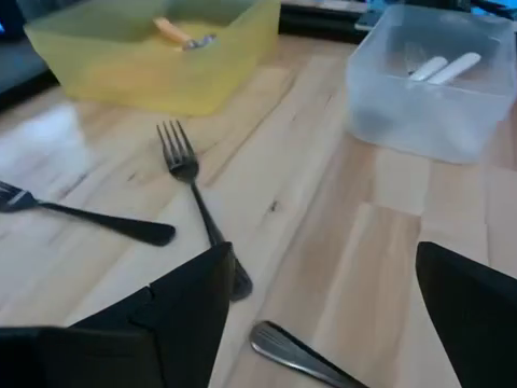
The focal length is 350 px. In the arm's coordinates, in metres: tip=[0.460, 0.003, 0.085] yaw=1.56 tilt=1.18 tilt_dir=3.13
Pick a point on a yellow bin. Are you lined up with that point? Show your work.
Yellow bin: pixel (115, 64)
Where the gripper would land if lowered vertically: (310, 372)
Gap right in the picture ≈ -0.174 m
Gap up in the picture ≈ 0.246 m
Picture right, in the arm's axes = (cos(yaw), sin(yaw)) = (cos(1.56), sin(1.56)) = (0.011, 1.000)
Picture up, in the arm's axes = (-sin(yaw), cos(yaw)) = (-1.000, 0.011)
Move = gap right × picture right + gap up × picture up = -0.174 × (0.011, 1.000) + 0.246 × (-1.000, 0.011) = (-0.248, -0.171) m
Goal = tip + move = (0.460, 0.003) + (-0.248, -0.171) = (0.212, -0.168) m
Distance to move = √((-0.248)² + (-0.171)²) = 0.301 m
Lined up (within 0.02 m)? 0.301 ≥ 0.02, so no
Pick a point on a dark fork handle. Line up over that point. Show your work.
Dark fork handle: pixel (154, 233)
Where the gripper would land if lowered vertically: (310, 372)
Gap right in the picture ≈ -0.103 m
Gap up in the picture ≈ 0.088 m
Picture right, in the arm's axes = (cos(yaw), sin(yaw)) = (cos(1.56), sin(1.56)) = (0.011, 1.000)
Picture up, in the arm's axes = (-sin(yaw), cos(yaw)) = (-1.000, 0.011)
Move = gap right × picture right + gap up × picture up = -0.103 × (0.011, 1.000) + 0.088 × (-1.000, 0.011) = (-0.089, -0.102) m
Goal = tip + move = (0.460, 0.003) + (-0.089, -0.102) = (0.371, -0.099) m
Distance to move = √((-0.089)² + (-0.102)²) = 0.135 m
Already lined up (within 0.02 m)? 0.135 ≥ 0.02, so no
